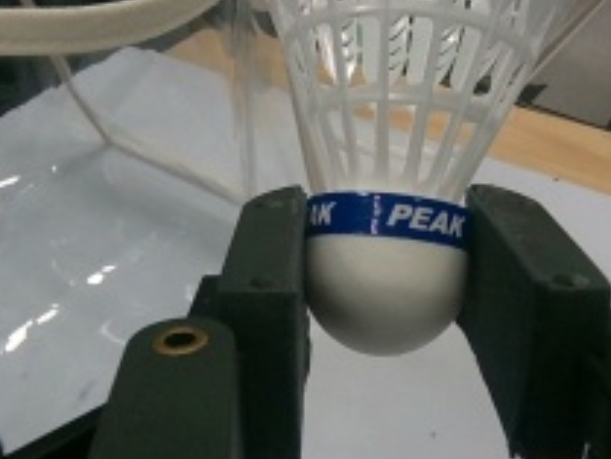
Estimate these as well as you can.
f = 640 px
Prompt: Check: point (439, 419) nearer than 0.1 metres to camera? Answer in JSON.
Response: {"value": false}

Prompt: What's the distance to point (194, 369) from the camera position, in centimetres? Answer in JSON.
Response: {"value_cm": 6.9}

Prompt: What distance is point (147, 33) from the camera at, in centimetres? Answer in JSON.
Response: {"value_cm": 15.8}

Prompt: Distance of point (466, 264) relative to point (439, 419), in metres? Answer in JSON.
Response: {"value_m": 0.206}

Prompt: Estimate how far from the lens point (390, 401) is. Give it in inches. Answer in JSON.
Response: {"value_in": 11.7}

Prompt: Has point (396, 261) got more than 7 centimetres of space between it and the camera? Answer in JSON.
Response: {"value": true}

